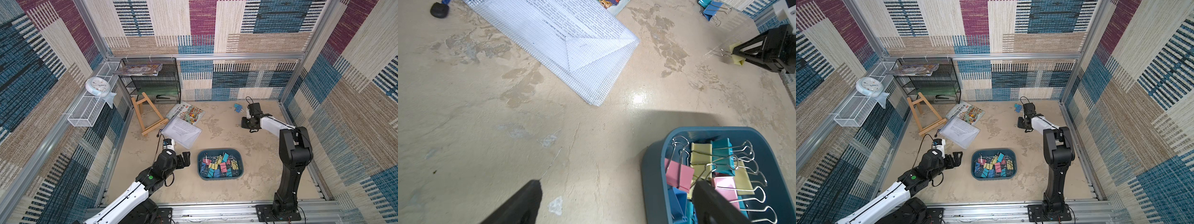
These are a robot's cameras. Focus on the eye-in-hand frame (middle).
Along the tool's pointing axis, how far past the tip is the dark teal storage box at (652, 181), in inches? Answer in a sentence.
The axial distance from the jaws to the dark teal storage box at (652, 181) is 2.8 inches.
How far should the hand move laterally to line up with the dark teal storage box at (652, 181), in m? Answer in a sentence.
To line the gripper up with the dark teal storage box at (652, 181), it needs to move 0.040 meters right.
